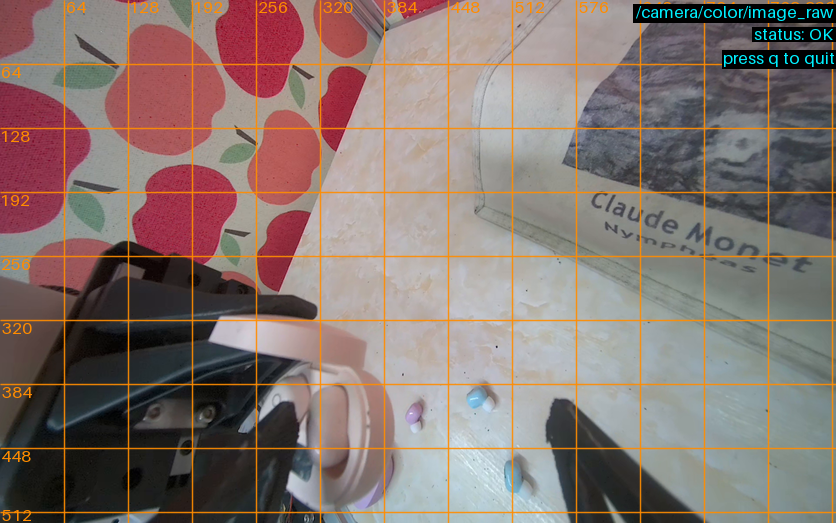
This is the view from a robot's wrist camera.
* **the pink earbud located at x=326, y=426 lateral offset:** 0.03 m left.
